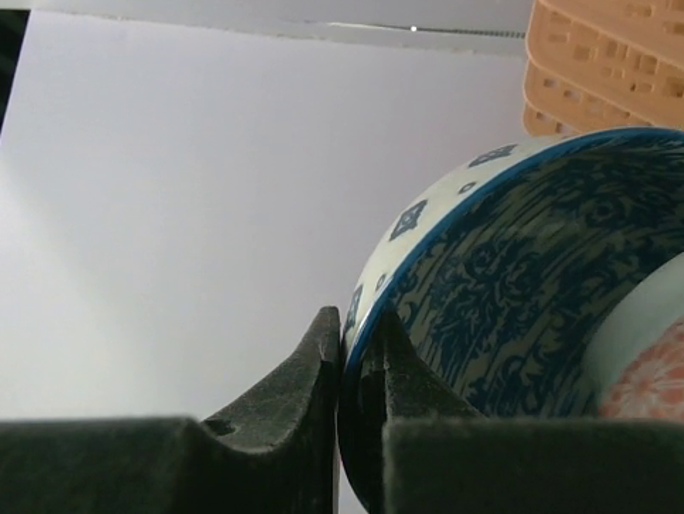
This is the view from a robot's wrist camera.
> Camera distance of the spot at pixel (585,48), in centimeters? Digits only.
37
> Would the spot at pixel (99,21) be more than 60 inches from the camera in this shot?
No
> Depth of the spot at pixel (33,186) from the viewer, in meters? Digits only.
0.71
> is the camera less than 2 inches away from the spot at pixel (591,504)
Yes
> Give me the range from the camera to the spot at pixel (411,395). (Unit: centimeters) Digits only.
9
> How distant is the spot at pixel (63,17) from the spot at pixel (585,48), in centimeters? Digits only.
66
